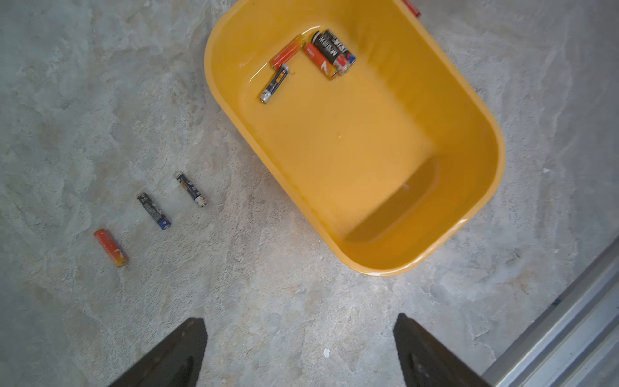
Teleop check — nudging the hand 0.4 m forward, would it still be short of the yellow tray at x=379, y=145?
no

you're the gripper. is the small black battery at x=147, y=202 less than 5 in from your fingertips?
no

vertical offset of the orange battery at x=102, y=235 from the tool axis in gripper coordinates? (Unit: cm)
down by 4.5 cm

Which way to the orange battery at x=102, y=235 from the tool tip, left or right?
left

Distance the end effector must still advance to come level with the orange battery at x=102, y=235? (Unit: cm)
12.5 cm

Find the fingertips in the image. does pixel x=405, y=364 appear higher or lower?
lower

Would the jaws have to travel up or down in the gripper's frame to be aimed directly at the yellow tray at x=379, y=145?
up

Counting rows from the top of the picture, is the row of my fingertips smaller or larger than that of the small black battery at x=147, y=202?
larger

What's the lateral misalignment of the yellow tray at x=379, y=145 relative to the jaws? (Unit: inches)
right by 3.3 in

